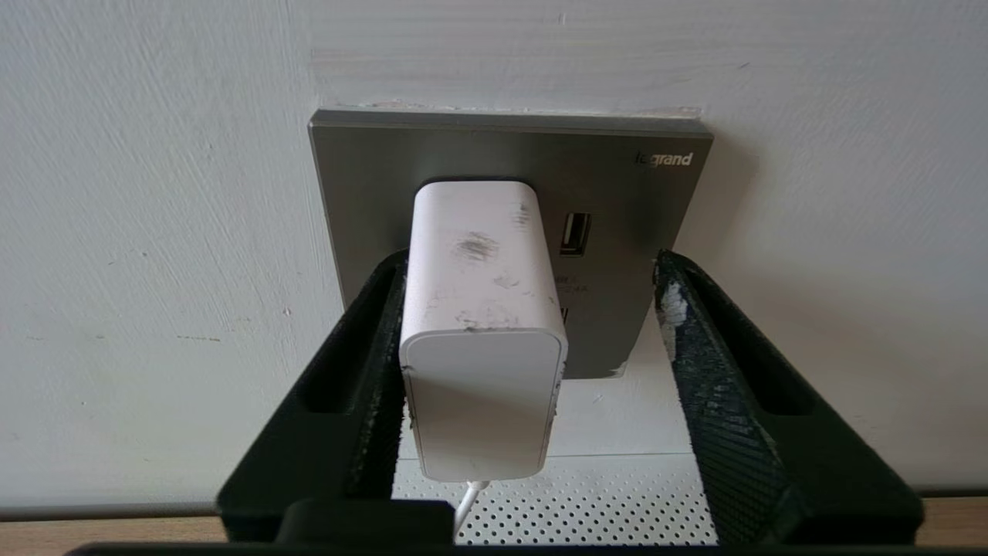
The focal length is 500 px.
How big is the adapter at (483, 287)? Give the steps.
Real span: about 6.6 cm
Edge pixels: (483, 181), (483, 479)
Apparent span = 479 - 181 = 298 px
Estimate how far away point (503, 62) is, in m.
0.11
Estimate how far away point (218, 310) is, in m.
0.15
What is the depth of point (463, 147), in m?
0.11
